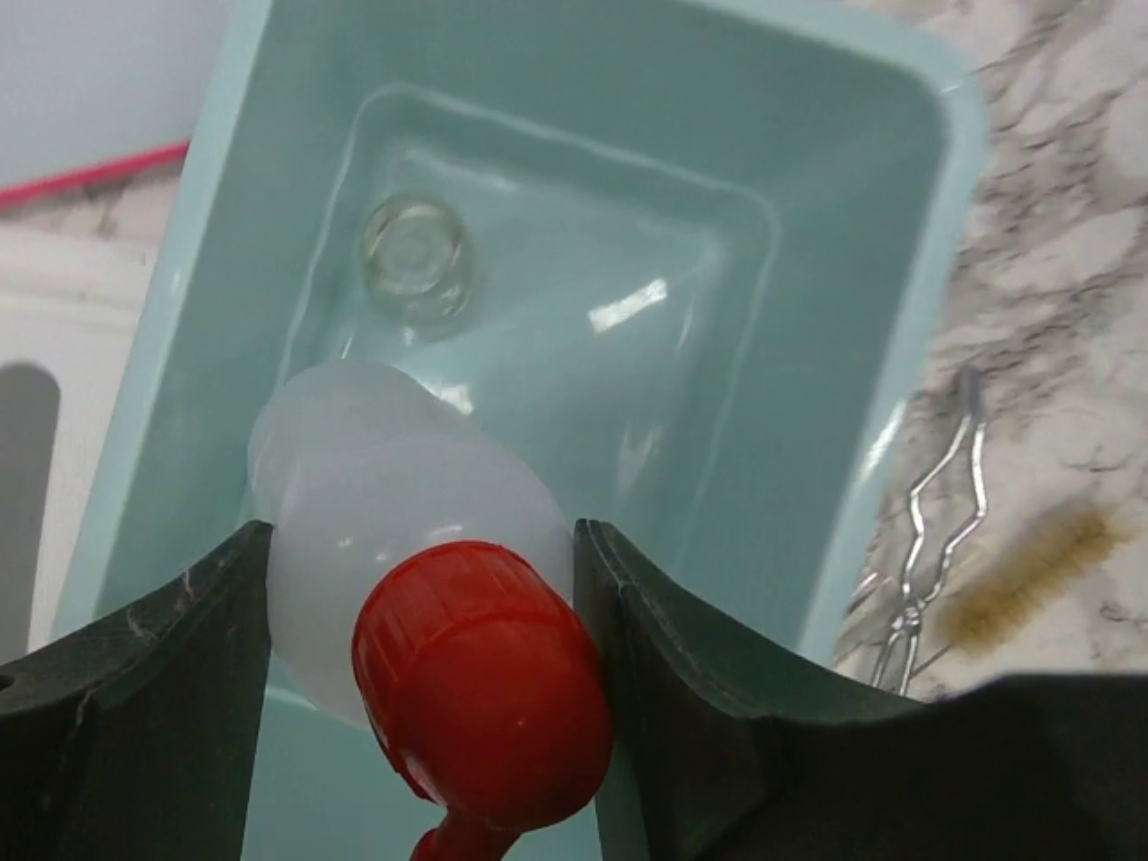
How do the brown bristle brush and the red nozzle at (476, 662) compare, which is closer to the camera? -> red nozzle
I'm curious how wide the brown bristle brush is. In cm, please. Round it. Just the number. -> 3
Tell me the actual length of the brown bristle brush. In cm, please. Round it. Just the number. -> 10
